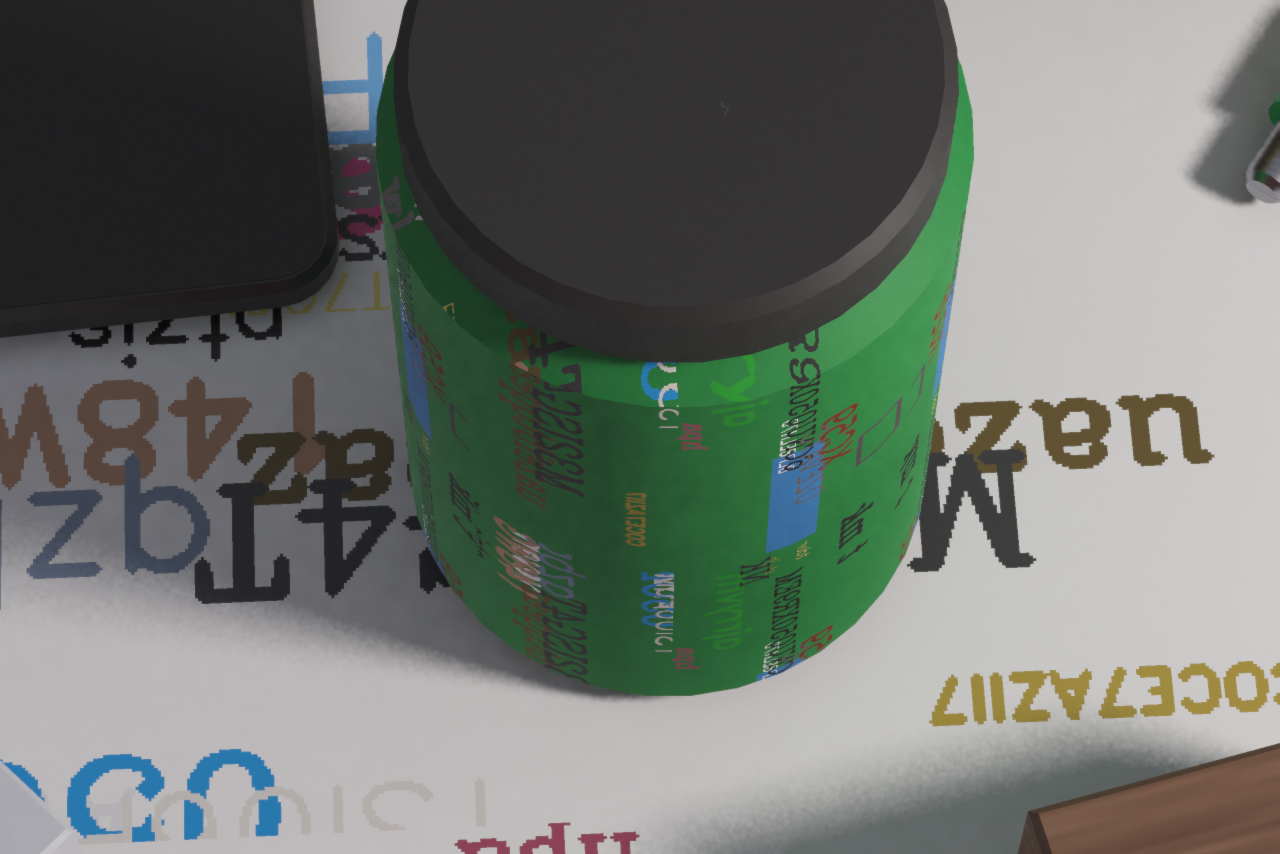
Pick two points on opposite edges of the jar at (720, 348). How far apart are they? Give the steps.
Physical span ≈ 7.8 cm
Opposite edges: (396, 348), (944, 348)
Span in pixels = 944 − 396 = 548 px
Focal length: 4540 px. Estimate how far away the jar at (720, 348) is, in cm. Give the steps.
Depth = focal length × physical span ÷ span in pixels = 4540 × 7.8 ÷ 548 = 64.6 cm
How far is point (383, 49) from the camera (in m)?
0.757
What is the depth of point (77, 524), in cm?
72.2
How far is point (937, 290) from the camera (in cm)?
62.2
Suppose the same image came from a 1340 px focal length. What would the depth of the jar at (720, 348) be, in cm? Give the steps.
Depth = focal length × physical span ÷ span in pixels = 1340 × 7.8 ÷ 548 = 19.1 cm
